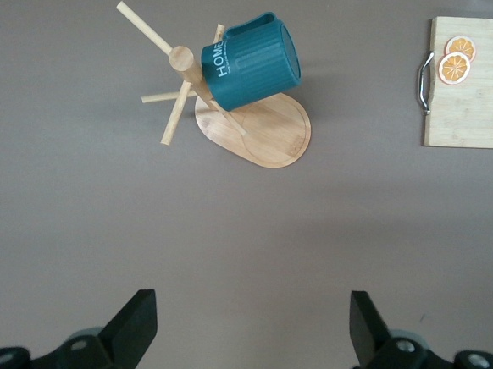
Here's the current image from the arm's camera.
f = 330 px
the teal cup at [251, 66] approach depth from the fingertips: 21.2 centimetres
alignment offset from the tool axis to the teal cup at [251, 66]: left: 1.5 centimetres / up: 17.6 centimetres
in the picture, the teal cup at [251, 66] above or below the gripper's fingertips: above
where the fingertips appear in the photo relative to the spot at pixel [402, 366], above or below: above
